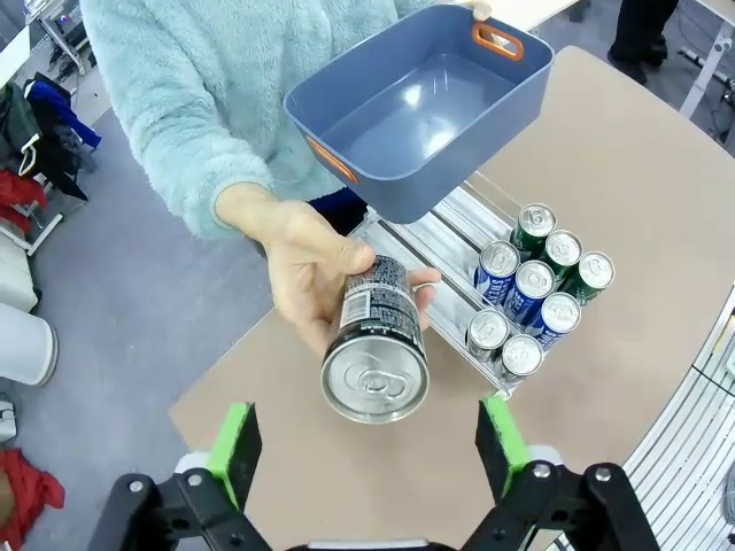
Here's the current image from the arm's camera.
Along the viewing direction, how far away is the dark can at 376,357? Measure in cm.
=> I'd estimate 19.1 centimetres.
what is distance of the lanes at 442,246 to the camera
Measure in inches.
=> I'd say 26.8 inches.
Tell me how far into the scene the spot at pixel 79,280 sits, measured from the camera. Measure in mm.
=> I'd estimate 1950 millimetres.
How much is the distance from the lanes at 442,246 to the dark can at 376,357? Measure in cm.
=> Roughly 51.3 centimetres in a straight line.
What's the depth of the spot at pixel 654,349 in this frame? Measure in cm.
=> That's 55.7 centimetres.
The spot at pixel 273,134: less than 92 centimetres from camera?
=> yes
